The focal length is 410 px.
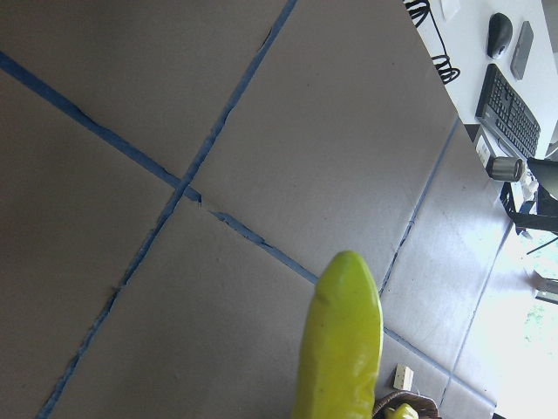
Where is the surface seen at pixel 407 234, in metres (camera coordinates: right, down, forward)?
(0.216, 0.038, 0.683)

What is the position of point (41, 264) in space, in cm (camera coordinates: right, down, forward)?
(-18.6, 4.1, 31.6)

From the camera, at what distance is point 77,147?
0.32 metres

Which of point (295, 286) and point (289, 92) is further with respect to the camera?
point (295, 286)

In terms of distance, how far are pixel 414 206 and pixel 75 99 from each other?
0.54m

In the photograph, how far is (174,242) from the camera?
1.284 ft

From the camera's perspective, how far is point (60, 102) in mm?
308

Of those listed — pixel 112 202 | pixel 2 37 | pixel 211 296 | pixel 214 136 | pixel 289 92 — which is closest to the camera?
pixel 2 37

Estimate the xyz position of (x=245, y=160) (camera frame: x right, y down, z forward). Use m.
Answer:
(-0.036, -0.055, 0.434)

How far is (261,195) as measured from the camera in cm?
45.5

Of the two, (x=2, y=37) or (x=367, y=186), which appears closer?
(x=2, y=37)

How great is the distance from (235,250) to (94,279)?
0.485 ft

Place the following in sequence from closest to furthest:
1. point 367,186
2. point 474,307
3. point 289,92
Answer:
1. point 289,92
2. point 367,186
3. point 474,307

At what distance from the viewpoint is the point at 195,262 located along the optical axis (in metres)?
0.41

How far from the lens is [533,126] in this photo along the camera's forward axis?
4.111 feet

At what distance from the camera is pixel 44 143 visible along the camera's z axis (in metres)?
0.31

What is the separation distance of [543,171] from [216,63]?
0.88 meters

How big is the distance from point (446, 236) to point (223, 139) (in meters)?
0.54

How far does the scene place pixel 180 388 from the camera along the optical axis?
42.1 cm

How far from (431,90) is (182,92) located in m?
0.45

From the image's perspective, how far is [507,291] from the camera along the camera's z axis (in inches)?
42.36

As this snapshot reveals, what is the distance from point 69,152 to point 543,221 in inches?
46.77

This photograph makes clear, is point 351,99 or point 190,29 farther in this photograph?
point 351,99
